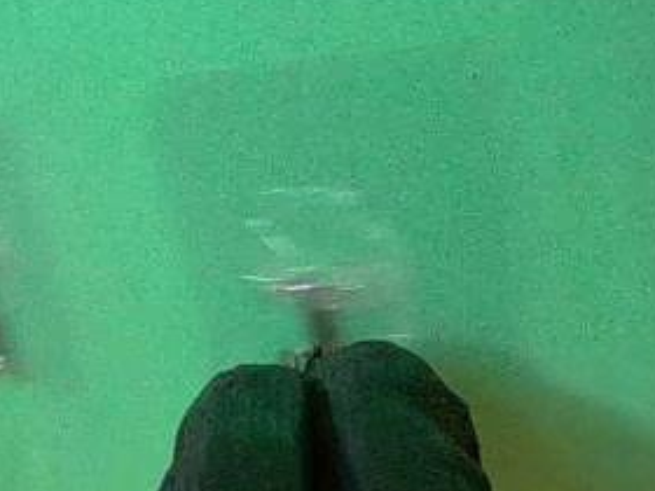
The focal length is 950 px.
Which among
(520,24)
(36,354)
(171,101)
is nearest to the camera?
(520,24)

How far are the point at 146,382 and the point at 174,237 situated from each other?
1.18 inches

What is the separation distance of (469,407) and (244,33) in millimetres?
47

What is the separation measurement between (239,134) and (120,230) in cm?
3.2

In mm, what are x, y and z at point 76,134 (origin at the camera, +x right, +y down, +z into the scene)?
(-36, -16, 133)

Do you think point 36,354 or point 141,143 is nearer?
point 141,143

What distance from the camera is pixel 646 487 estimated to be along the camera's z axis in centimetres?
9.5

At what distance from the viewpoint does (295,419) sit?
0.09 meters

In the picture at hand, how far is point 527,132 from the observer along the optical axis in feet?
0.29

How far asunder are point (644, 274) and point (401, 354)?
0.081 ft

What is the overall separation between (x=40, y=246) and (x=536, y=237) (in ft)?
0.29

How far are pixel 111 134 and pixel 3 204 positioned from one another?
1.44 inches

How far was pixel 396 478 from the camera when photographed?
0.246 ft

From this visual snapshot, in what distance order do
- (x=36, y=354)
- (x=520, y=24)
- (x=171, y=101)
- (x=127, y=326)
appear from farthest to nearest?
(x=36, y=354)
(x=127, y=326)
(x=171, y=101)
(x=520, y=24)

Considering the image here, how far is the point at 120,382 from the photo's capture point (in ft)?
0.49

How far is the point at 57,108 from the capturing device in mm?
134

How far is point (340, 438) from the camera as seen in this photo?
8.4cm

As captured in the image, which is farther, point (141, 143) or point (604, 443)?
point (141, 143)

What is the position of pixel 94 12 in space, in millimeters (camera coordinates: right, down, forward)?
(-30, -30, 120)

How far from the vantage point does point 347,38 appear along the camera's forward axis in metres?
0.10

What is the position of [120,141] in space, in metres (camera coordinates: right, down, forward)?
(-0.028, -0.014, 0.127)

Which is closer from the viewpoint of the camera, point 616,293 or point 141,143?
point 616,293

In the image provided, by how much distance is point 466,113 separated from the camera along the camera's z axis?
3.63 inches
